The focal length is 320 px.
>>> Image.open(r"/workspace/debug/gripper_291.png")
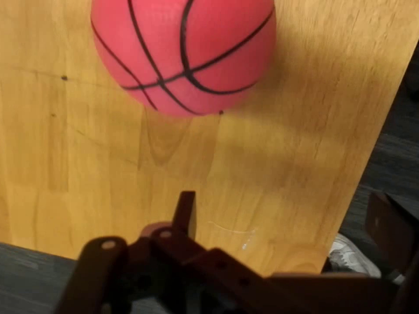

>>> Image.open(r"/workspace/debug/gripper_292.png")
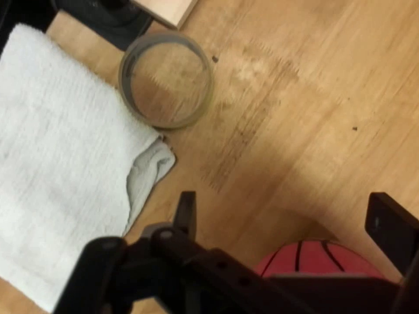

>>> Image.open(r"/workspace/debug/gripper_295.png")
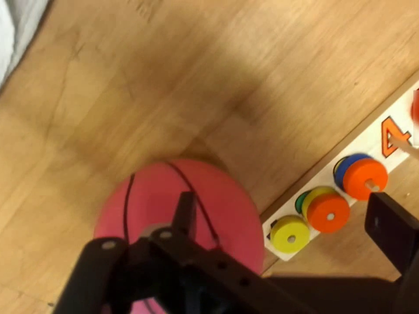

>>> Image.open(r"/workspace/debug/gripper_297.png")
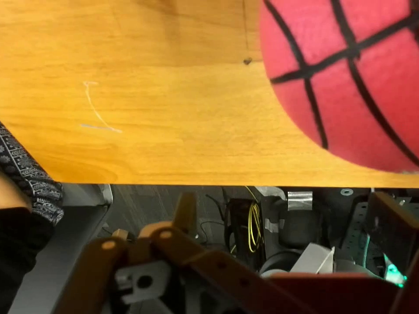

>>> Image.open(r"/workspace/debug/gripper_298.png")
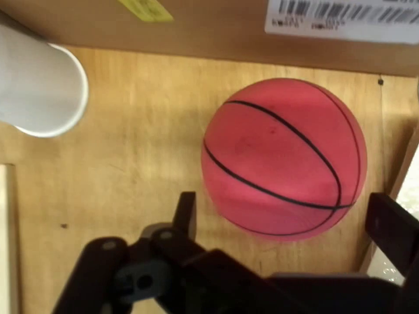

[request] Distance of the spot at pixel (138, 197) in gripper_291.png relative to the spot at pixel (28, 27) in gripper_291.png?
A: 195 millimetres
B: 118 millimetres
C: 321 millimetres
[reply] A
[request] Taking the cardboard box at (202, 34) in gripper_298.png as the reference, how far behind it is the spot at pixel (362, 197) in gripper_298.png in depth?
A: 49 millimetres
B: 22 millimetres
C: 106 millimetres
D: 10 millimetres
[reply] A
